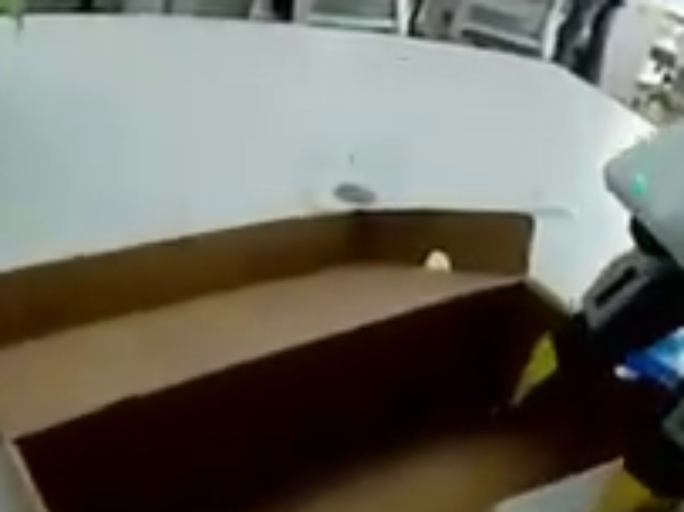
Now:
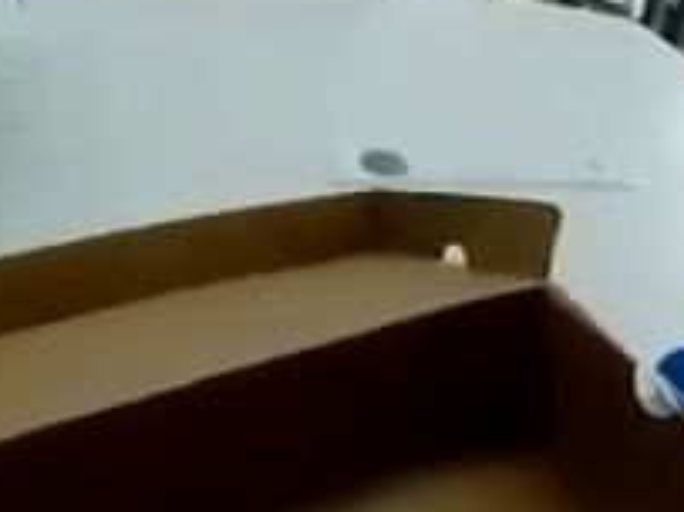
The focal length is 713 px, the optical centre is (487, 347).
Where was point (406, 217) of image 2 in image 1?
[389, 230]
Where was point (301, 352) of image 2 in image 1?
[343, 332]
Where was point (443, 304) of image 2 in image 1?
[437, 299]
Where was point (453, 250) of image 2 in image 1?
[436, 256]
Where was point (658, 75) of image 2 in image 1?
[581, 110]
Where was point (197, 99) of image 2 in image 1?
[172, 135]
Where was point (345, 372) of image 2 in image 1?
[373, 352]
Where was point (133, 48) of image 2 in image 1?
[103, 88]
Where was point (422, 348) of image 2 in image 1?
[431, 334]
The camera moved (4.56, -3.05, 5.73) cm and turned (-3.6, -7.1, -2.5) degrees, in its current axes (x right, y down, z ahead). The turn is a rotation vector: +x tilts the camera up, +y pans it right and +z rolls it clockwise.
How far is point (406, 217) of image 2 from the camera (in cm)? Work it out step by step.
Same point in image 1: (389, 230)
Lens distortion: small
With the camera's turn undone = (389, 230) rotated by (3.6, 7.1, 2.5) degrees = (483, 182)
Shift in x = 483 - 406 = 77 px
Pixels from centre = 483 - 487 = -4 px
Depth = (focal length × move right - pixels from centre × move ahead) / shift = (713 × 4.56 - (-4) × 5.73) / 77 = (3251.28 - (-22.92)) / 77 = 3274.2 / 77 = 42.5 cm
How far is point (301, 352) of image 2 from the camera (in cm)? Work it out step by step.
Same point in image 1: (343, 332)
Lens distortion: small
With the camera's turn undone = (343, 332) rotated by (3.6, 7.1, 2.5) degrees = (435, 283)
Shift in x = 435 - 301 = 134 px
Pixels from centre = 435 - 487 = -52 px
Depth = (focal length × move right - pixels from centre × move ahead) / shift = (713 × 4.56 - (-52) × 5.73) / 134 = (3251.28 - (-297.96)) / 134 = 3549.24 / 134 = 26.5 cm
